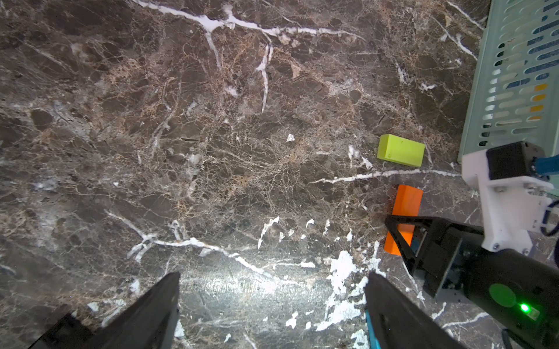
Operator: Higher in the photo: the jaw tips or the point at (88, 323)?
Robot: The jaw tips
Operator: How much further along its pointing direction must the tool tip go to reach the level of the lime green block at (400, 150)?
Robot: 18.0 cm
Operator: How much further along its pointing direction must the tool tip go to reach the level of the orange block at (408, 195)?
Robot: 16.0 cm
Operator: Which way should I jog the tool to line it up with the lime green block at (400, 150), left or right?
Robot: Right
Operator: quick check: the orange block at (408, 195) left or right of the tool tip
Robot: Right
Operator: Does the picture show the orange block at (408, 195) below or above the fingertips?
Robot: Above
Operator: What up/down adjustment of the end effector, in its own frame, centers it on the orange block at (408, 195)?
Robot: Down 5.4 cm
